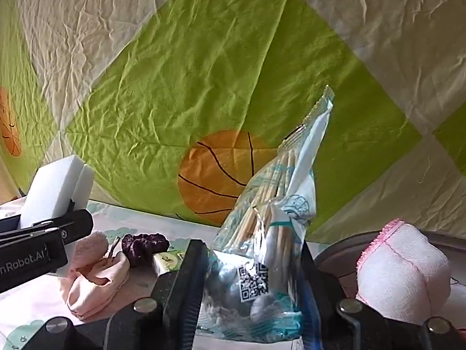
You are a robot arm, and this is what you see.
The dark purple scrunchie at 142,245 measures 3.7cm across.
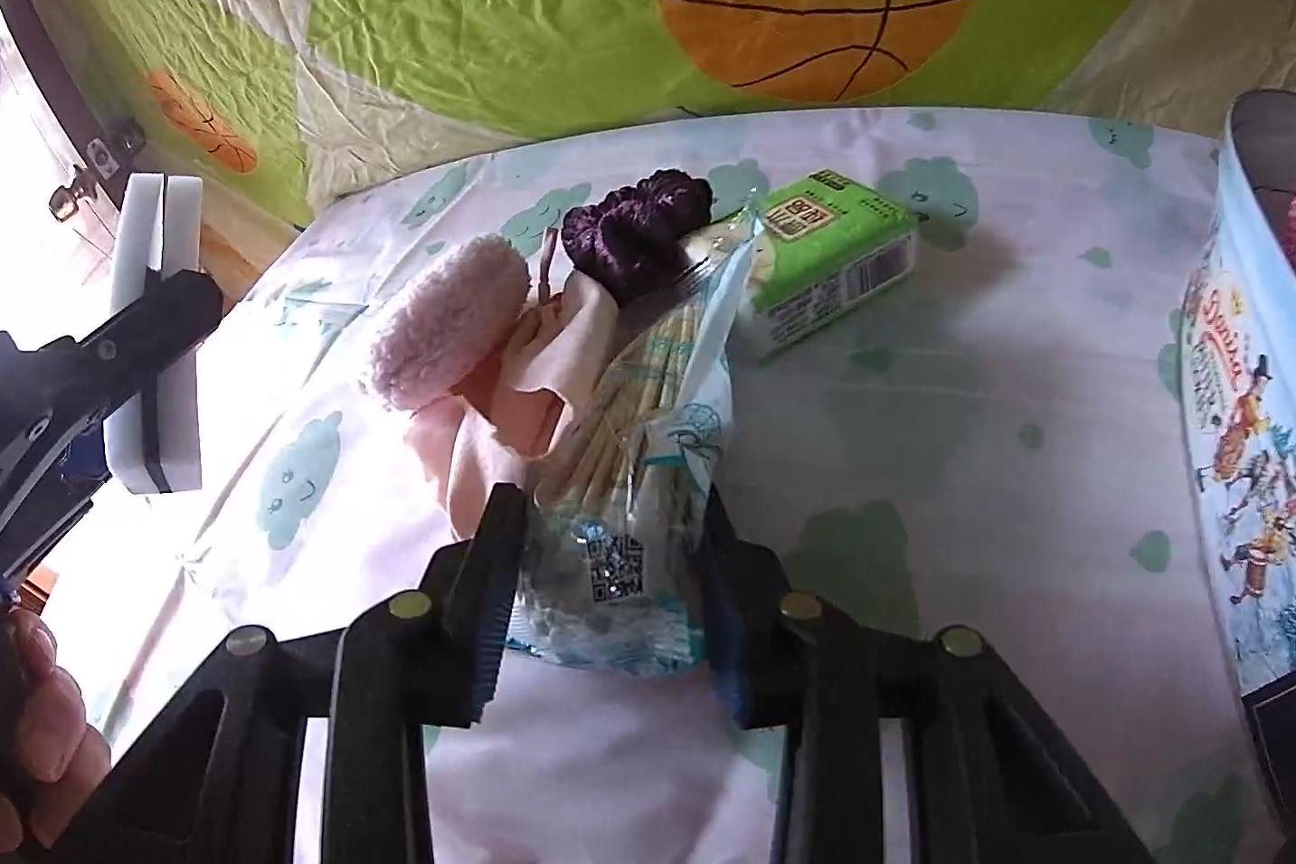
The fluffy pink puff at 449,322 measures 3.6cm across.
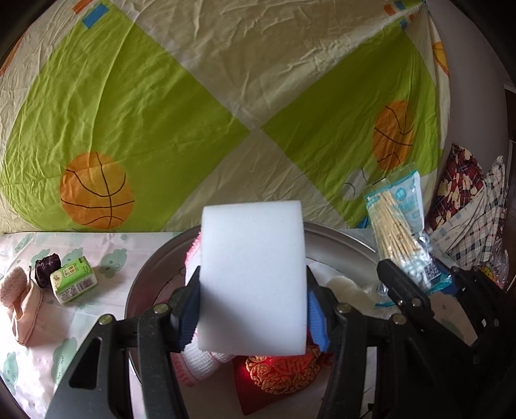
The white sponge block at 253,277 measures 5.6cm across.
